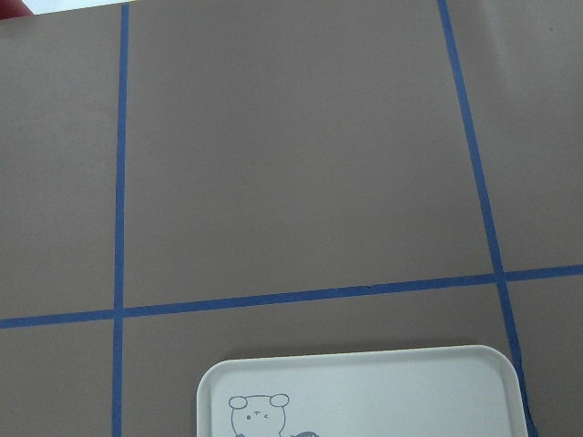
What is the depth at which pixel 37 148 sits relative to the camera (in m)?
0.510

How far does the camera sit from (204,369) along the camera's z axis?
0.433 metres

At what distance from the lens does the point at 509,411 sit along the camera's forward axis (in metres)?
0.399

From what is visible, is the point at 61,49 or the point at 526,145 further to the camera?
the point at 61,49

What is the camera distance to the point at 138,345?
0.443 m

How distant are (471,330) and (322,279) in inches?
6.17

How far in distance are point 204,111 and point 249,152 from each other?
0.254 ft

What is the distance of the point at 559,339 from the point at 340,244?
23.4 cm

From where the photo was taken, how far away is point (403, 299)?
0.435m

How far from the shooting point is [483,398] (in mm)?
404

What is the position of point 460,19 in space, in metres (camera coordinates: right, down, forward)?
(0.204, -0.244, 0.511)

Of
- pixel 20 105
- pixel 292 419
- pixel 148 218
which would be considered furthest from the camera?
pixel 20 105

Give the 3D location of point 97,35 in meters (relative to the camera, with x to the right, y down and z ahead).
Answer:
(-0.251, -0.240, 0.545)

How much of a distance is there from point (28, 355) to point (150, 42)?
393 mm

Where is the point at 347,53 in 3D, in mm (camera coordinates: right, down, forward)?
(67, -203, 511)

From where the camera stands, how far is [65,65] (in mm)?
537

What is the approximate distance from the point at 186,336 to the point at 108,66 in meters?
0.348

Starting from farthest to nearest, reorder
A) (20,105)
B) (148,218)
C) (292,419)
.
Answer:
(20,105), (148,218), (292,419)

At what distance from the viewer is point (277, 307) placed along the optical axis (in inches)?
17.44

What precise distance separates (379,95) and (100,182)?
0.340 metres

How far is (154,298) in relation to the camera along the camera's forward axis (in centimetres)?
45.5

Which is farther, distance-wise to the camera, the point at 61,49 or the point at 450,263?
the point at 61,49

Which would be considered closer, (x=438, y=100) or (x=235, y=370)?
(x=235, y=370)
